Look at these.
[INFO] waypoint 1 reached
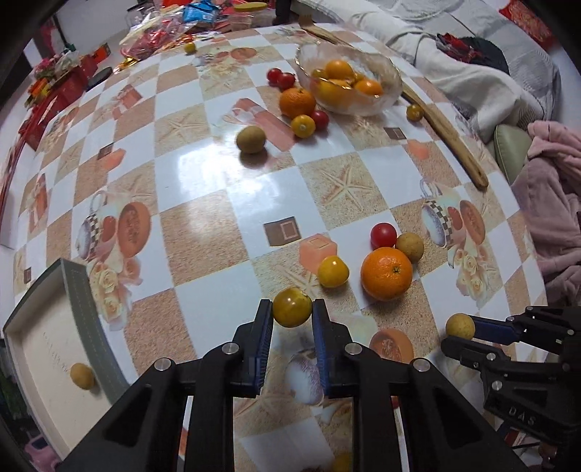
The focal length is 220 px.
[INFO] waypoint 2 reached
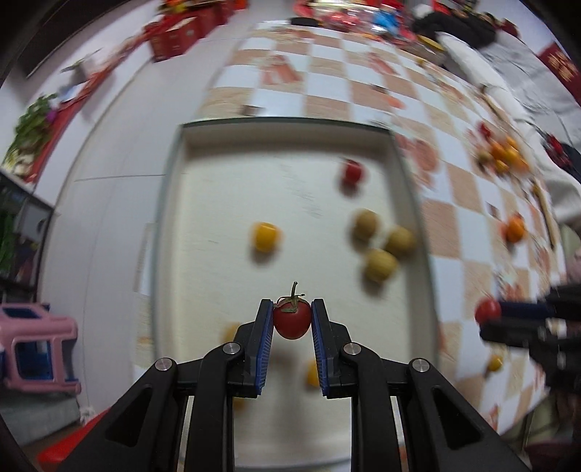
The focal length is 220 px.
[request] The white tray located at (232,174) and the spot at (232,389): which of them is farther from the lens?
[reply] It's the white tray located at (232,174).
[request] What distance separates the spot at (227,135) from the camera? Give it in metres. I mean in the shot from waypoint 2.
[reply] I'd say 0.19 m.
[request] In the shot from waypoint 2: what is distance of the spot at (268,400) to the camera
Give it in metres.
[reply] 0.15 m from the camera.
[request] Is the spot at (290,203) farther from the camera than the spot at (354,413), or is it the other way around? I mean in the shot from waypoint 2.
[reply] Farther: the spot at (290,203)
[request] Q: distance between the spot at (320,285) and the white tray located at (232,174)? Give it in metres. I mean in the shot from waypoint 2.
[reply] Approximately 0.12 m.
